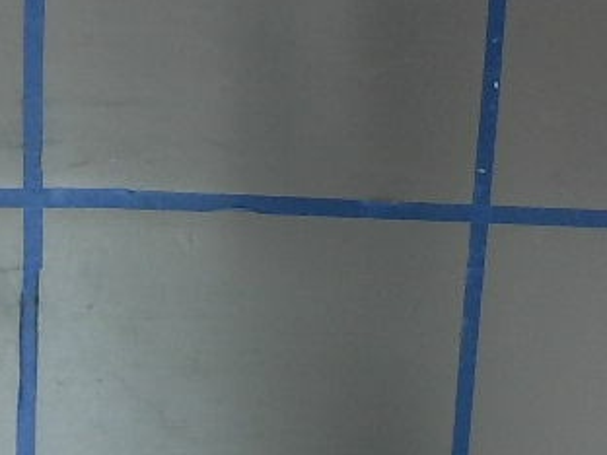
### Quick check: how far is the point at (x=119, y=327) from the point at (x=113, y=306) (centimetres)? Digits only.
1.2

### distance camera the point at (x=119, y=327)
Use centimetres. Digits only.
47.7

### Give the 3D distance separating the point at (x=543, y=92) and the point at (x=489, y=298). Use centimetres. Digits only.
11.6

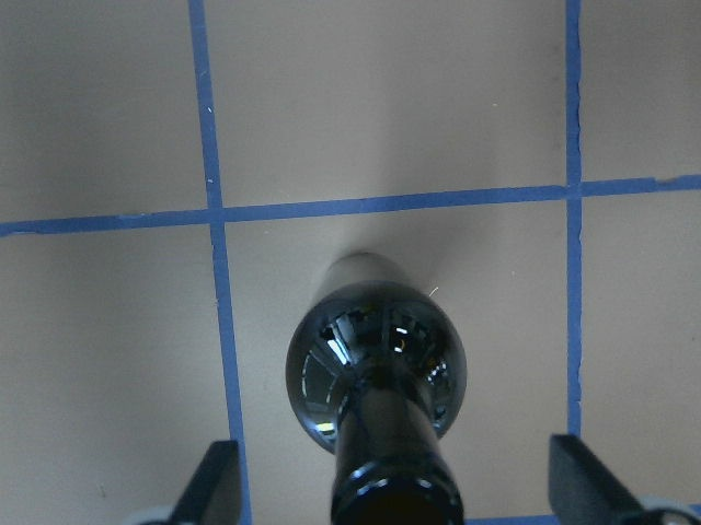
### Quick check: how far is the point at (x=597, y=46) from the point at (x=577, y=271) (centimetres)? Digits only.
14.8

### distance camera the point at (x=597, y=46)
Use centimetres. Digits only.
32.7

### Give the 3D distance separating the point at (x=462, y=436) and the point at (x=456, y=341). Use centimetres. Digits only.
18.8

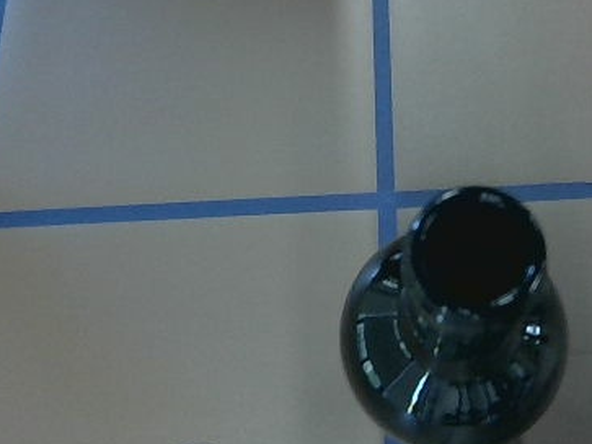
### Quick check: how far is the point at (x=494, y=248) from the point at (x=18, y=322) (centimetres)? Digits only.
34.4

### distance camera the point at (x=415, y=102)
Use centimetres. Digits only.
42.5

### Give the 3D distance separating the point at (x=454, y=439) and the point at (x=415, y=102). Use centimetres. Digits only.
24.3

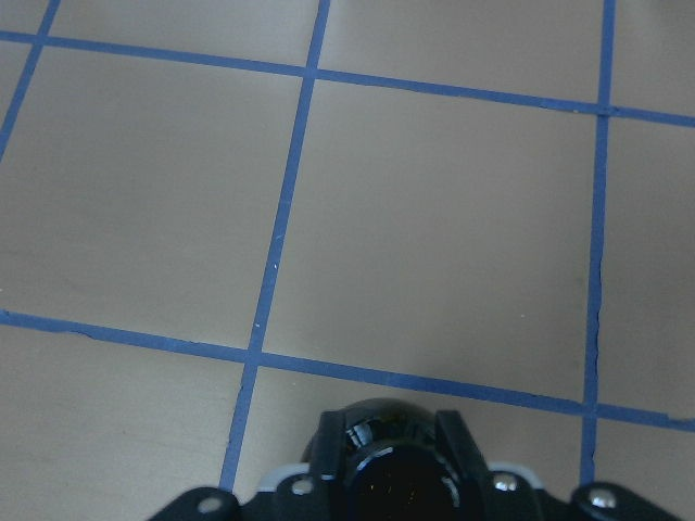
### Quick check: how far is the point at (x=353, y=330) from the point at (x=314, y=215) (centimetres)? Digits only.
9.5

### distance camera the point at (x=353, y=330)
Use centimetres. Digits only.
36.9

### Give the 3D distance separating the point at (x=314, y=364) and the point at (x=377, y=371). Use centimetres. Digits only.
4.6

